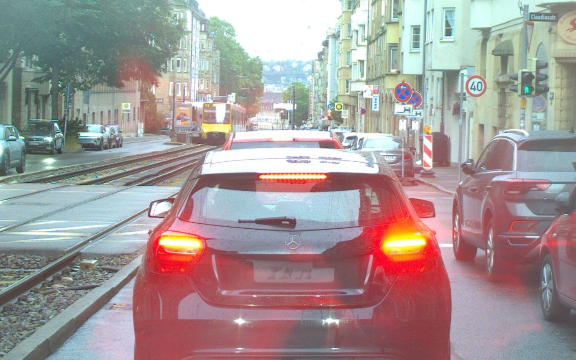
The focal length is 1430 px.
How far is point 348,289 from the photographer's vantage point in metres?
7.55

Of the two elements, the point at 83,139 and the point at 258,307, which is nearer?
the point at 258,307

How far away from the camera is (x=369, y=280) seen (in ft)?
24.8

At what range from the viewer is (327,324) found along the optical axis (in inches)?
298

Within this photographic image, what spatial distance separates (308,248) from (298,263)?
3.8 inches

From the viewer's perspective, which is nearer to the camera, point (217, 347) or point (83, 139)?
point (217, 347)

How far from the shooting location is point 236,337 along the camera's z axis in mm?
7554

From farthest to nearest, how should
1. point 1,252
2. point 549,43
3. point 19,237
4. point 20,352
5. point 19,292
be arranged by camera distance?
point 549,43
point 19,237
point 1,252
point 19,292
point 20,352

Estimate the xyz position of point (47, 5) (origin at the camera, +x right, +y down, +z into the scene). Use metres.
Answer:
(-9.12, -6.58, 54.39)

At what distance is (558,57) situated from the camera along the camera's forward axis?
3664cm

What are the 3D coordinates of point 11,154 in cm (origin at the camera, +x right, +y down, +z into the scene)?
(-837, -78, 4356)

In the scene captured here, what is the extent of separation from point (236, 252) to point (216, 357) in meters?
0.56

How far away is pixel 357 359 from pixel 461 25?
172ft

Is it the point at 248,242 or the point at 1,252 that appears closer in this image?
the point at 248,242

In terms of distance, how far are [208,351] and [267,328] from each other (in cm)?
33

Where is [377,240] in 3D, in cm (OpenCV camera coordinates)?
(48, 32, 761)

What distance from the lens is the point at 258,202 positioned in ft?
24.9

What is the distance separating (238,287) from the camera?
299 inches

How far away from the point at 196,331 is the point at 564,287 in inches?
186

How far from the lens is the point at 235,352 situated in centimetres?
755

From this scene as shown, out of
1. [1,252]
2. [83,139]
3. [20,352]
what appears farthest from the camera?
[83,139]

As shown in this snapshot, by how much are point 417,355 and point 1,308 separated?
221 inches

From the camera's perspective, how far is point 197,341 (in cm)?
760
